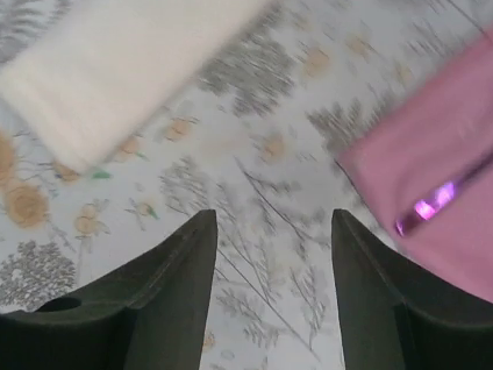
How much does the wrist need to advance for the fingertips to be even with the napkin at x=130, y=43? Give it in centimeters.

Approximately 14.8cm.

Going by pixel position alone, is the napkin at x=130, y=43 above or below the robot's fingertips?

In the image, the napkin at x=130, y=43 is above the robot's fingertips.

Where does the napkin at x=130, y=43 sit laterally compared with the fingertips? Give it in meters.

Close to 0.087m left.

